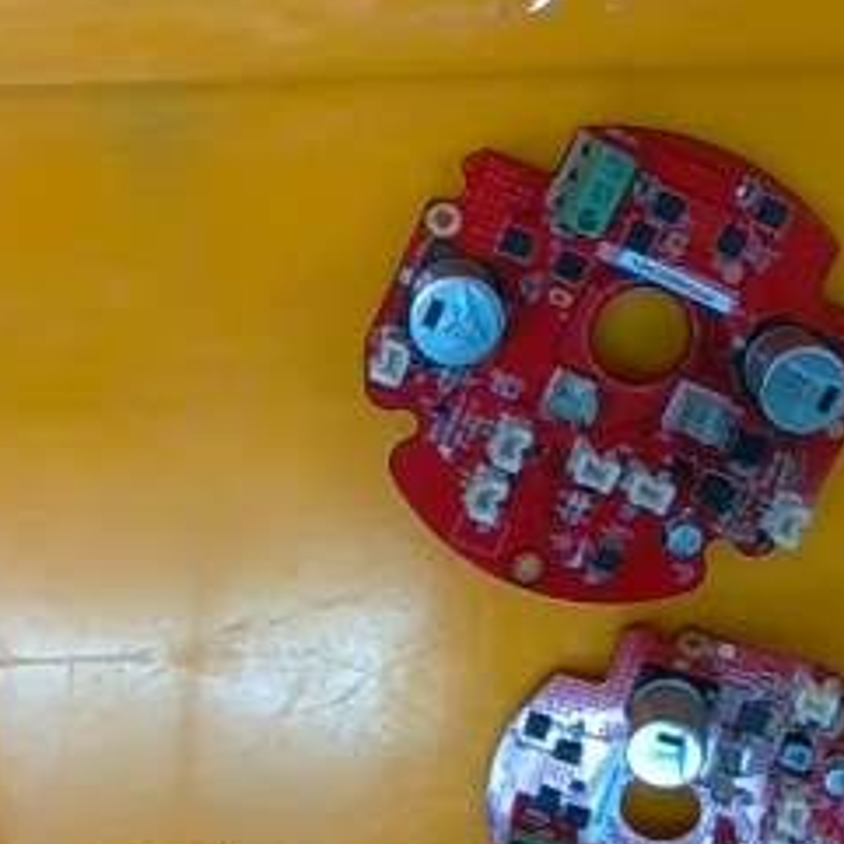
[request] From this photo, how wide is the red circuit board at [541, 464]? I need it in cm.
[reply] About 9.0 cm
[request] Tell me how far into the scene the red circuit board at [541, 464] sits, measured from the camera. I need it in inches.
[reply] About 10.2 in
